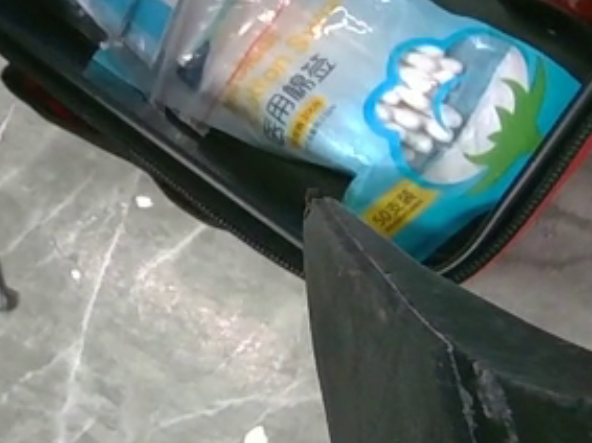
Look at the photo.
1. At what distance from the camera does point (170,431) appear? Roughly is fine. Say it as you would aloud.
thirty-five centimetres
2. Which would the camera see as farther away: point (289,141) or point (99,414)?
point (99,414)
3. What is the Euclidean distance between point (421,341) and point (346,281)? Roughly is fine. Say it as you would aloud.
three centimetres
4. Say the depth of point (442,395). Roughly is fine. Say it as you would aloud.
eight centimetres
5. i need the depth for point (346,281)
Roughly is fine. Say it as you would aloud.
twelve centimetres
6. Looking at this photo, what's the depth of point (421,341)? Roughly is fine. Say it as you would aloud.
nine centimetres
